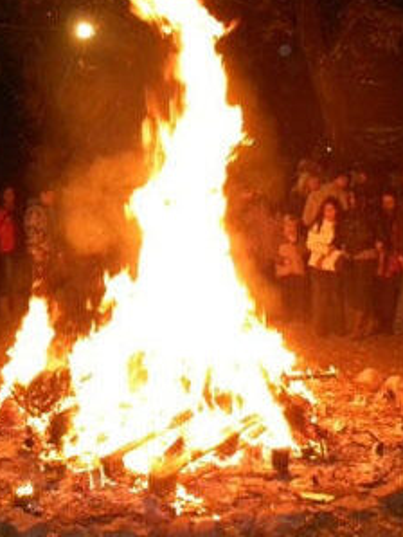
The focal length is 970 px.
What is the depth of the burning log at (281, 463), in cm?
721.5
